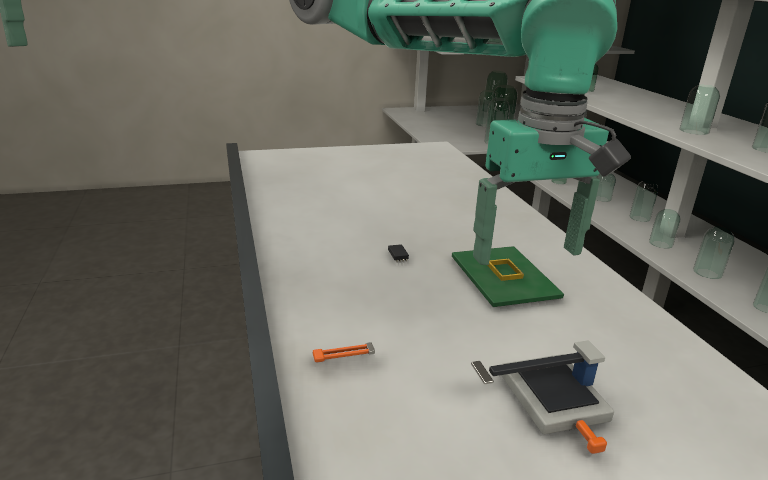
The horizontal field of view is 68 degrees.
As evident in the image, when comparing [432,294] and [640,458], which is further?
[432,294]

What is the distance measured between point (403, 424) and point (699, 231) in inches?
81.69

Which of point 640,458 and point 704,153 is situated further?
point 704,153

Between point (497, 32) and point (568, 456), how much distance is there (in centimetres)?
47.2

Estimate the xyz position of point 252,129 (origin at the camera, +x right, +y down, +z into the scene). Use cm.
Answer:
(-82.8, -69.6, 359.2)

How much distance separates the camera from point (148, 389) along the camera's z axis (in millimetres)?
1911

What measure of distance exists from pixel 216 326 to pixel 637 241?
1676 millimetres

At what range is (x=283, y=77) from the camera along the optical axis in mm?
3506

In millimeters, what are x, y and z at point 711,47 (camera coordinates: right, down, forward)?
(1139, -669, 1982)

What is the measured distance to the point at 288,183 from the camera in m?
1.40

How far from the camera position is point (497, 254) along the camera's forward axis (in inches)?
41.96

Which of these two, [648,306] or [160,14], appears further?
[160,14]

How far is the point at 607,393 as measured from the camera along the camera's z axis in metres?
0.75

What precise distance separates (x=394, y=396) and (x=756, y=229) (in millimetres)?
3156

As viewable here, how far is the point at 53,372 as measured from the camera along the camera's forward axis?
6.462ft

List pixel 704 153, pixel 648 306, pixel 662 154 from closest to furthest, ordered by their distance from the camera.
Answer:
pixel 648 306 < pixel 704 153 < pixel 662 154

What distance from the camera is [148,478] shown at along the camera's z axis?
1589 mm

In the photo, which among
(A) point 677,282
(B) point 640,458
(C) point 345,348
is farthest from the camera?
(A) point 677,282

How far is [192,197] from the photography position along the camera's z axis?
11.235 feet

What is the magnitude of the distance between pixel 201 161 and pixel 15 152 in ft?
3.35

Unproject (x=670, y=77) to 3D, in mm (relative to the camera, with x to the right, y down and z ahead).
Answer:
(1823, -1034, 3627)

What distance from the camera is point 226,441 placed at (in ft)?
5.64

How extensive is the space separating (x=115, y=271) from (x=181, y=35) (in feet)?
4.80
